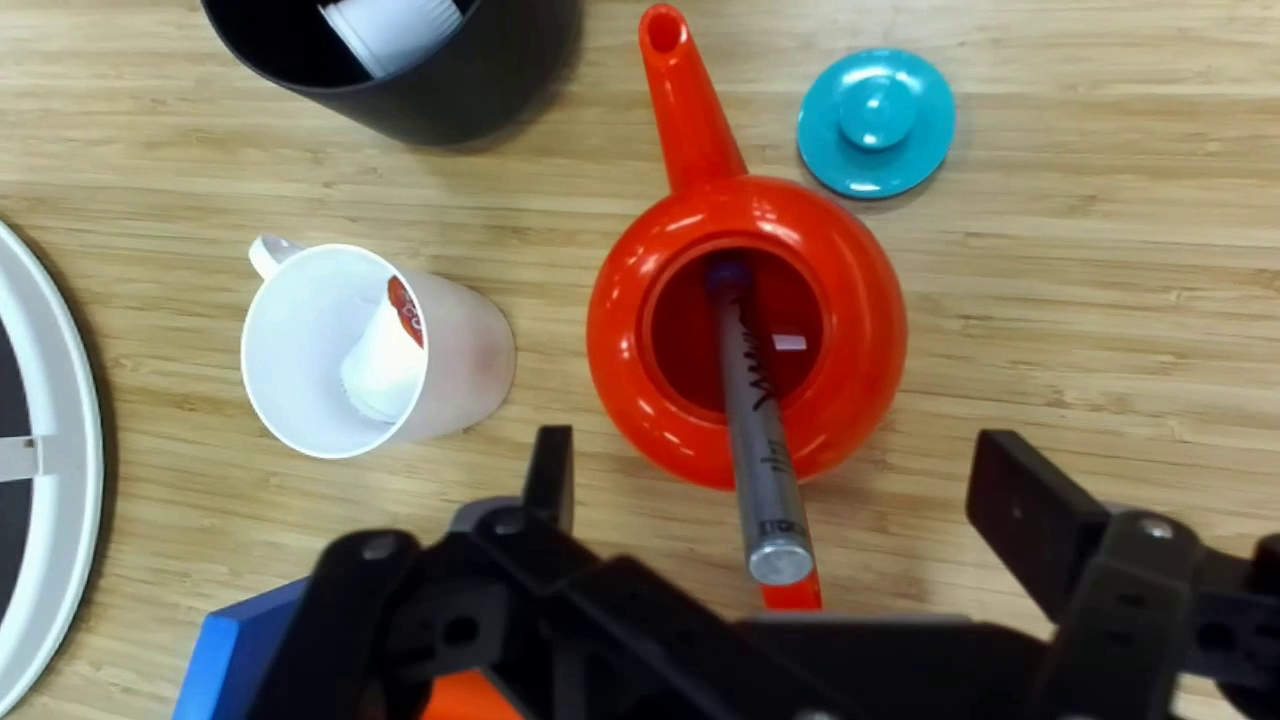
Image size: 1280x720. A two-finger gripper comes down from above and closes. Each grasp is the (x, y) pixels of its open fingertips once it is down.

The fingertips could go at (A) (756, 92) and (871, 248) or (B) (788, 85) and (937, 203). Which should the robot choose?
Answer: B

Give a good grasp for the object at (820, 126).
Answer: [[864, 31], [879, 230]]

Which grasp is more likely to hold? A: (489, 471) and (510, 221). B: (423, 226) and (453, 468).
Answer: B

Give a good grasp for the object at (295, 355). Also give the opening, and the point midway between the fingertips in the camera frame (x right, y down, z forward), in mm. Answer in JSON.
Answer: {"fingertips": [[409, 467], [422, 245]], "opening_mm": 90, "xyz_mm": [-91, -3, 297]}

